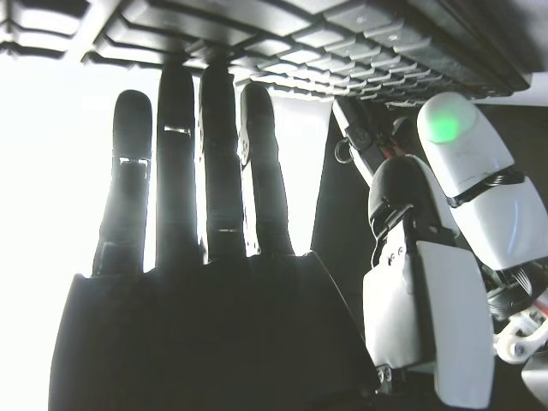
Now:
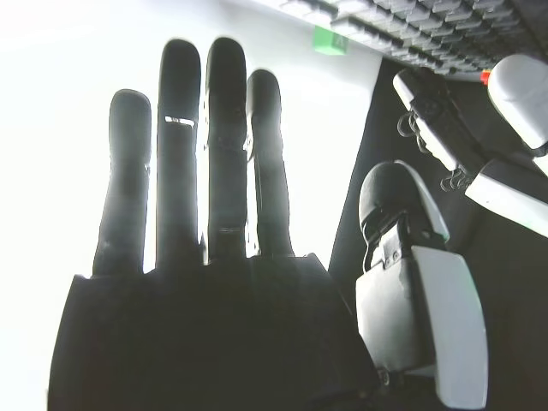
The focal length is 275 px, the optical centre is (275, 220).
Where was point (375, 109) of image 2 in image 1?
[332, 139]
